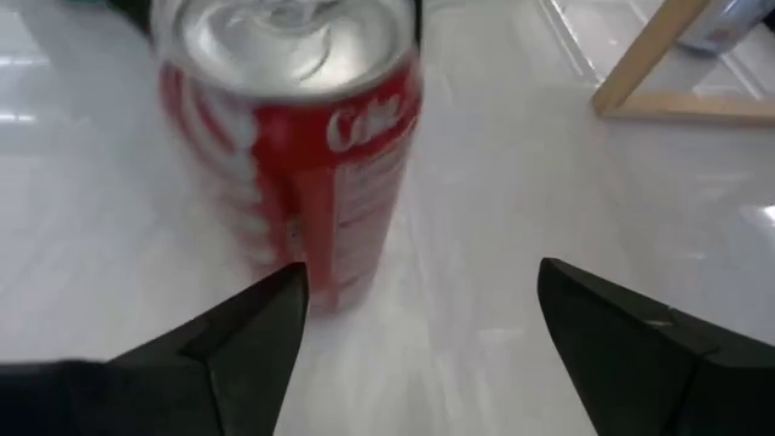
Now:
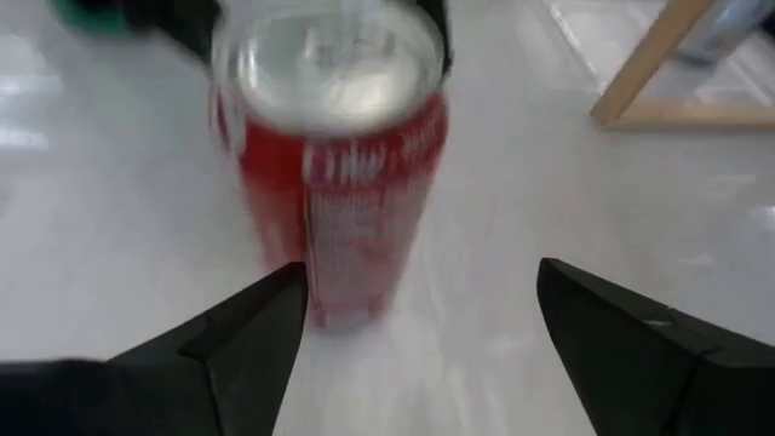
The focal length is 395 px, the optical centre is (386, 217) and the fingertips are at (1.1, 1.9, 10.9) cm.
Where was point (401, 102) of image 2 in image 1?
[368, 68]
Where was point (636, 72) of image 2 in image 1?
[639, 59]
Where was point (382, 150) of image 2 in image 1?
[350, 119]
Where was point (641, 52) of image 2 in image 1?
[643, 40]
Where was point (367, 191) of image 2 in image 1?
[336, 164]
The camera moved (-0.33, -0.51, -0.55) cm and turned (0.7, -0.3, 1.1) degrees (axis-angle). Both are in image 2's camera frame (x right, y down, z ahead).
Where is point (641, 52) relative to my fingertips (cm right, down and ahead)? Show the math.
In image 1: (643, 40)
Lens distortion: small
With the camera's turn undone = (643, 40) rotated by (-0.7, 0.3, -1.1) degrees = (641, 40)
Shift in y = 40 - 52 = -12 px
Pixels from centre = 40 - 217 = -177 px
Depth = (focal length · move down - pixels from centre · move ahead) / shift = (395 · (-0.51) - (-177) · (-0.55)) / (-12) = (-201.45 - 97.35) / (-12) = -298.8 / (-12) = 24.9 cm
Right of the camera ≈ 16.3 cm
Down from the camera ≈ -10.5 cm
From the fingertips = (right, down, depth) - fingertips = (16.3, -10.5, 24.9) - (1.1, 1.9, 10.9) = (15.2, -12.4, 14.0) cm
Would closing now pinch that exact spot? no
